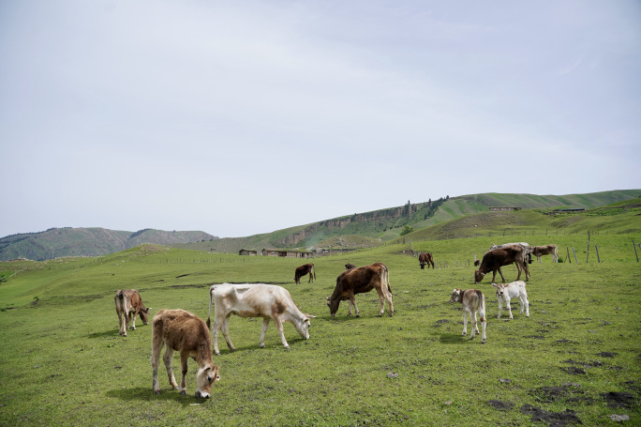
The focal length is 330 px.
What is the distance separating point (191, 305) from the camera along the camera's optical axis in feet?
80.9

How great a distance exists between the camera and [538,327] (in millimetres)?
12844

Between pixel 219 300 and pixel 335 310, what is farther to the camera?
pixel 335 310

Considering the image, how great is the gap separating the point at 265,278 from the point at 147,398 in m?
34.1

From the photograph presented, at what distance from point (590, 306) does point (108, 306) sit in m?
35.2

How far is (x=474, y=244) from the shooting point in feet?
201

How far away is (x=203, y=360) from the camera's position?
8.37 m

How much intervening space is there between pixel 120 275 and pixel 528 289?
5709cm

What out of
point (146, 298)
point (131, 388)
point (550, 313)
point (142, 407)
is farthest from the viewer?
point (146, 298)

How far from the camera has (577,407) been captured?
7008mm

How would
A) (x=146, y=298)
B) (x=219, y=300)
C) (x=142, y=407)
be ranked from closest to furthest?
(x=142, y=407) < (x=219, y=300) < (x=146, y=298)

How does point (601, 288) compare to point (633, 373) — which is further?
point (601, 288)

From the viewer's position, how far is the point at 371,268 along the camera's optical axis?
1719 centimetres

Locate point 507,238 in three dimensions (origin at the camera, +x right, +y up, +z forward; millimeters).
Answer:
(34434, -4660, 61438)

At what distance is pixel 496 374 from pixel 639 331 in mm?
6909

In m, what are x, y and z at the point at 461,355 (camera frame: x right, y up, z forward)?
(4.40, -4.41, 10.40)

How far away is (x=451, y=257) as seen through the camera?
55438 mm

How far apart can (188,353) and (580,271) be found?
89.9 ft

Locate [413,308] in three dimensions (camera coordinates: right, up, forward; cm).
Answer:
(502, -510, 1797)

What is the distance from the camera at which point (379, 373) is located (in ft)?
30.9

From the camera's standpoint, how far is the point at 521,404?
7.33 meters

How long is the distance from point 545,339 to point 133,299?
19.2 metres

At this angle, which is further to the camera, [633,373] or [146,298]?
[146,298]
